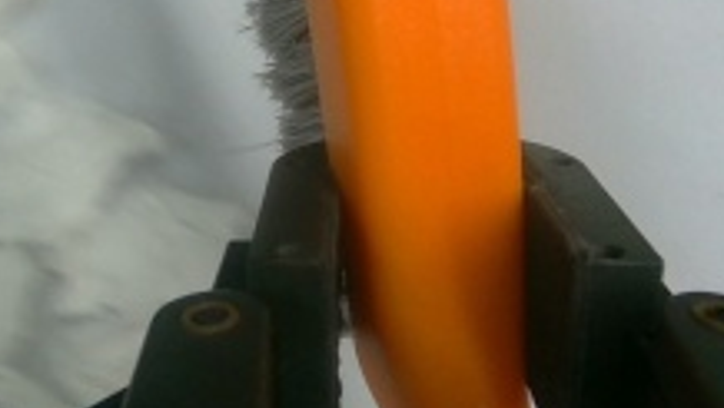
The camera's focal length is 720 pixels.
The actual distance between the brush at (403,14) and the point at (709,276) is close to 19.2 centimeters.
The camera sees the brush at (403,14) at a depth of 8.1 centimeters.
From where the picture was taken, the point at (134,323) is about 19.6 centimeters away.
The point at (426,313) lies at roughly 8.9 centimeters from the camera.
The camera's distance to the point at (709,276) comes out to 23.4 centimeters.
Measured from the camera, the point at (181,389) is 6.2 centimeters away.
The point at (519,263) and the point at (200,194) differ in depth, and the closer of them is the point at (519,263).
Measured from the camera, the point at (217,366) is 6.5 centimeters away.
